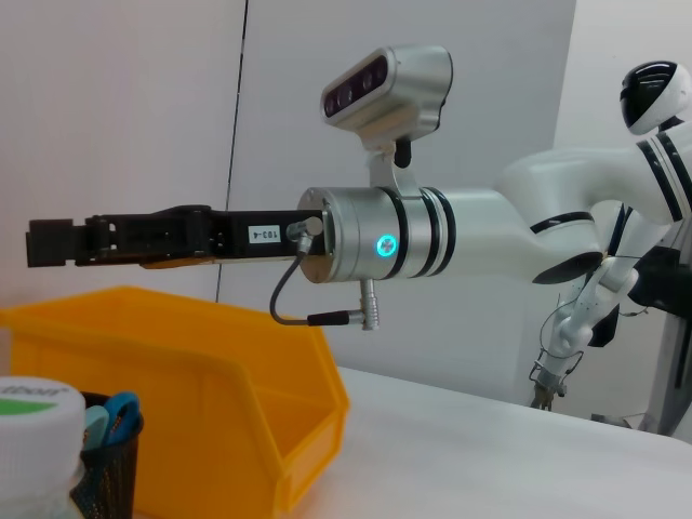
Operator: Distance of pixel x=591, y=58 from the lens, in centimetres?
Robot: 237
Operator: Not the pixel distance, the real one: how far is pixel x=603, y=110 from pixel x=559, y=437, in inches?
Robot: 77
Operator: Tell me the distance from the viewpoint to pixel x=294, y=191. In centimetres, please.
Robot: 86
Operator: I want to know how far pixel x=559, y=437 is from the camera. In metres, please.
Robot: 0.68
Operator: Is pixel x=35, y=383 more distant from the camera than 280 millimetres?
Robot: no
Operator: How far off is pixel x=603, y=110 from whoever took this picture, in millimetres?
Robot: 2346
